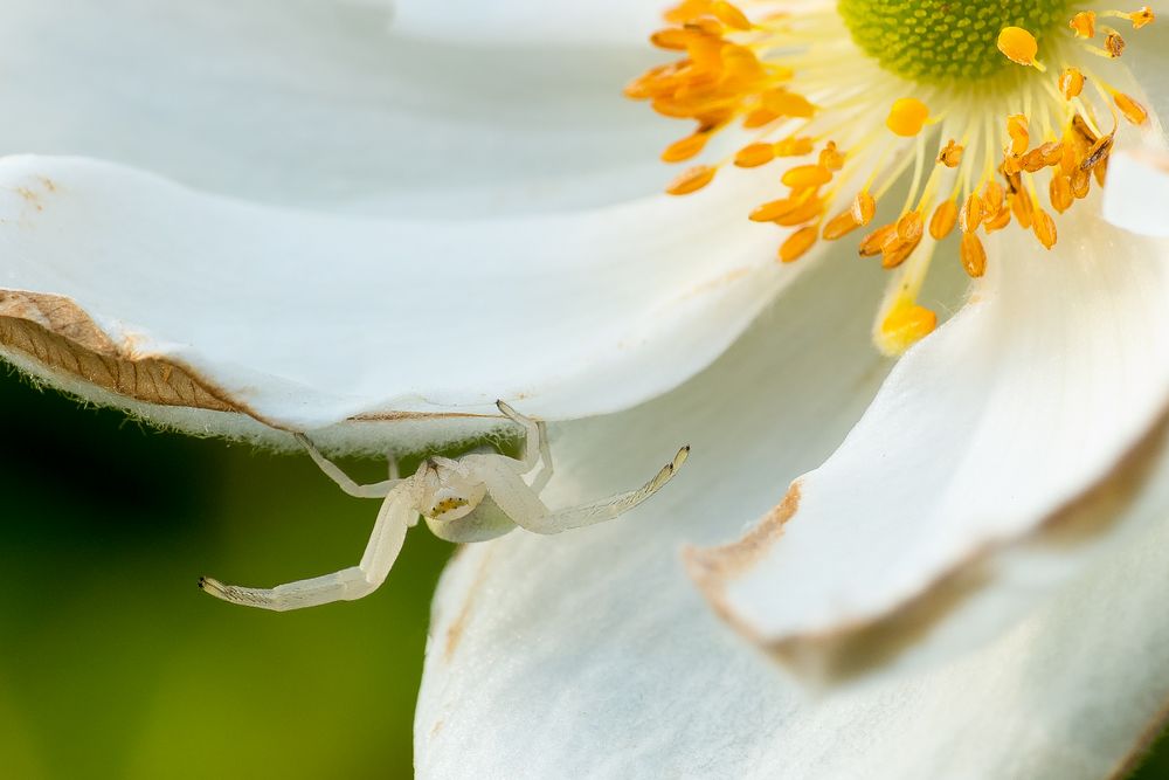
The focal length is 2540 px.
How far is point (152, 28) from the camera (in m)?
0.09
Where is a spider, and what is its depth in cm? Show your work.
Location: (444, 510)
Edge pixels: (202, 587), (686, 447)
Size in the image = √((686 − 202)² + (587 − 447)²) = 504 px
Real size ≈ 1.5 cm
Distance from the camera = focal length × real size / size in the image = 2540 × 1.5 / 504 = 7.6 cm
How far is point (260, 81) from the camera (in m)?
0.09
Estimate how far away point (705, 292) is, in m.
0.08
